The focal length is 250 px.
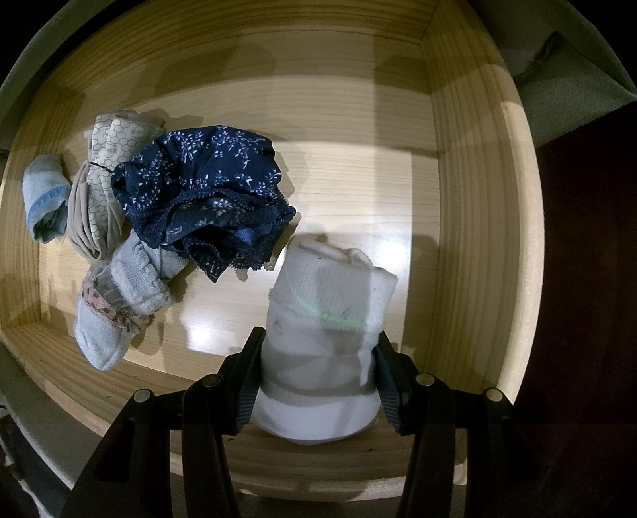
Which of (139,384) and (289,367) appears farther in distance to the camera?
(139,384)

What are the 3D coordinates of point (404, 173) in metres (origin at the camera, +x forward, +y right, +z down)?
(0.133, 0.053, -0.059)

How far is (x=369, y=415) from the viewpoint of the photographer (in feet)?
0.330

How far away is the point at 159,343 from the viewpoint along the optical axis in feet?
0.465

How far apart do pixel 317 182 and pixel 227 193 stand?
0.054 metres

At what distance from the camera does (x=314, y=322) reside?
95mm

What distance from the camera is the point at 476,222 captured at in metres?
0.102

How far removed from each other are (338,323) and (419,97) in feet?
0.531

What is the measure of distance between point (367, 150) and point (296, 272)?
0.090 m

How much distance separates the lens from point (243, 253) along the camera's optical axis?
11.2 cm

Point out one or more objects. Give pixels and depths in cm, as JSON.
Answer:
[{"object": "drawer", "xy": [478, 223], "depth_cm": 10.1}, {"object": "dark blue underwear", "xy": [207, 195], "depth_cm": 10.0}, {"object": "white roll", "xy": [323, 347], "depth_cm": 9.5}]

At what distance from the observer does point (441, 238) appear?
0.139 meters

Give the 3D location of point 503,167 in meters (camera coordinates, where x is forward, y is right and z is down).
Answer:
(0.075, 0.081, -0.045)

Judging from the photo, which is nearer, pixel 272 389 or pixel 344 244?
pixel 272 389

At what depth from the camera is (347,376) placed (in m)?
0.096

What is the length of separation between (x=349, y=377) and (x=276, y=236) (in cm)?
7.7

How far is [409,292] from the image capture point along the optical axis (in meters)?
0.140
